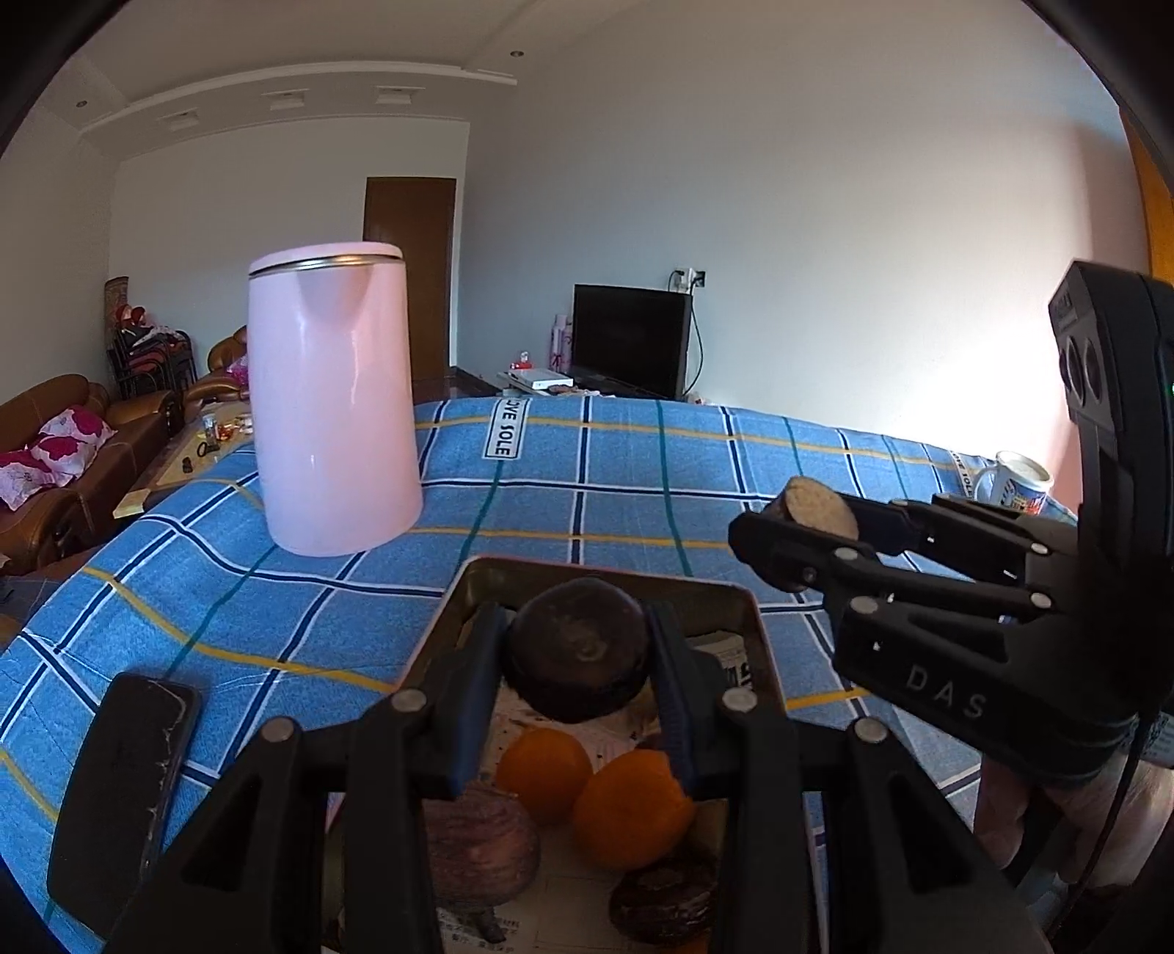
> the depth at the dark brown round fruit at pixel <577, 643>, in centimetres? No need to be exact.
10 cm.
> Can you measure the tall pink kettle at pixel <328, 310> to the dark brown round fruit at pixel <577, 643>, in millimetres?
250 mm.
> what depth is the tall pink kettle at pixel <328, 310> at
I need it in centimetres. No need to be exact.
23 cm.
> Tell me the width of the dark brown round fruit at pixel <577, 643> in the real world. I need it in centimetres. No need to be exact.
4 cm.
